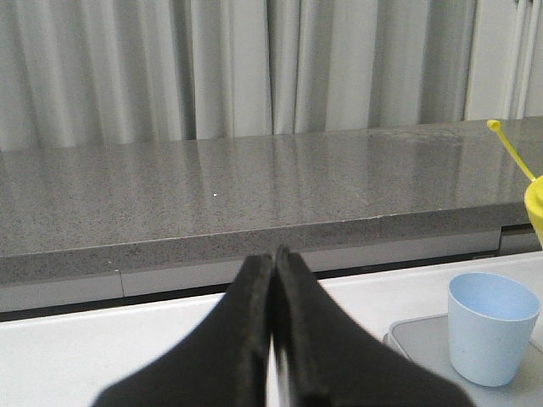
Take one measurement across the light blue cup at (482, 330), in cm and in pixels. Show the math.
Actual span ≈ 10.0 cm
Endpoints: (466, 378), (502, 276)
Span in the image = √((502 − 466)² + (378 − 276)²) = 108 px
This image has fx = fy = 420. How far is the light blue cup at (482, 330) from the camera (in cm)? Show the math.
Depth = focal length × actual span ÷ span in the image = 420 × 10.0 ÷ 108 = 38.9 cm
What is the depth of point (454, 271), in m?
0.639
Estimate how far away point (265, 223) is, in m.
0.590
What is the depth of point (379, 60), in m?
1.204
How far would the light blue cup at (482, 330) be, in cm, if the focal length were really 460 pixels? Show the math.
Depth = focal length × actual span ÷ span in the image = 460 × 10.0 ÷ 108 = 42.6 cm
